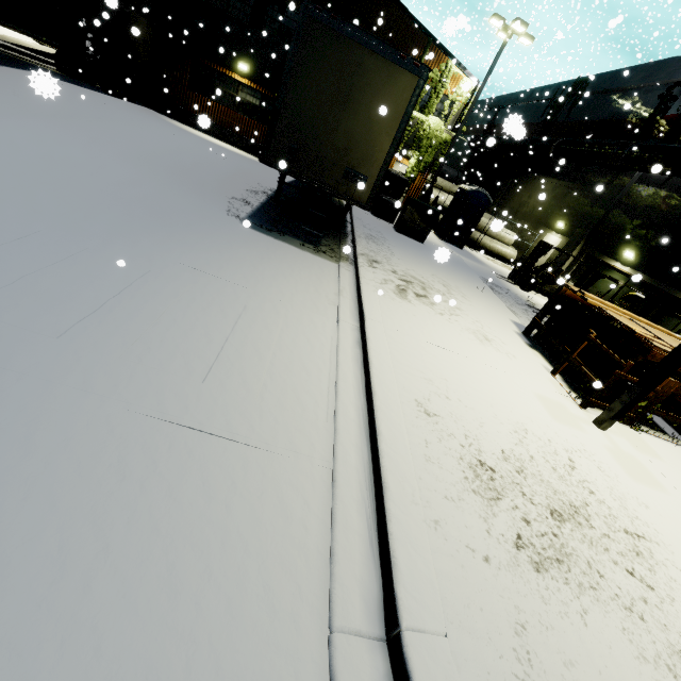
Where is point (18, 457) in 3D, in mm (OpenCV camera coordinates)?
(-2216, 802, 2344)

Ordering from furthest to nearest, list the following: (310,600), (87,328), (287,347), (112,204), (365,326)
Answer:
(112,204) → (365,326) → (287,347) → (87,328) → (310,600)

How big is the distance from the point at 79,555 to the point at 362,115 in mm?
7932

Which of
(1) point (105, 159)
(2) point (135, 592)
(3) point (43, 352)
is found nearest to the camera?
(2) point (135, 592)

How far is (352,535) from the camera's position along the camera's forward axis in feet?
9.14

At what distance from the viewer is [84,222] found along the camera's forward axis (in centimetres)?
520

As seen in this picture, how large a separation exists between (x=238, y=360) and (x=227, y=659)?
272 centimetres

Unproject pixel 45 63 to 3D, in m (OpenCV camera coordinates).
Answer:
(-13.83, -12.99, 15.95)

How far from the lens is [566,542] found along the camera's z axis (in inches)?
135

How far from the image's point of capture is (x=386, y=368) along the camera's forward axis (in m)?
4.70

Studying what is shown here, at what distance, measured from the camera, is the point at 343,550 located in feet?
8.72

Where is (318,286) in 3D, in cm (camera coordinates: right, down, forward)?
(-44, -108, 685)

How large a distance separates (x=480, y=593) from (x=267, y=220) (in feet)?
28.7

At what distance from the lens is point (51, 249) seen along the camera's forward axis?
4.35m

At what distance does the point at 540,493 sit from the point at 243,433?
11.1 feet

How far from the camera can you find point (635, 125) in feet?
54.3

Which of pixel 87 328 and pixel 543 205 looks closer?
pixel 87 328

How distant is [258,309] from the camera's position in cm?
521

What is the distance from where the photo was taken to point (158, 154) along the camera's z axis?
32.4 ft

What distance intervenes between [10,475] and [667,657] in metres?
5.23

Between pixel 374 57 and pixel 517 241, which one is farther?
pixel 517 241

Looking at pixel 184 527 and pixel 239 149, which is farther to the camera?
pixel 239 149

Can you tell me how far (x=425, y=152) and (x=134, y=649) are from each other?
77.1 ft
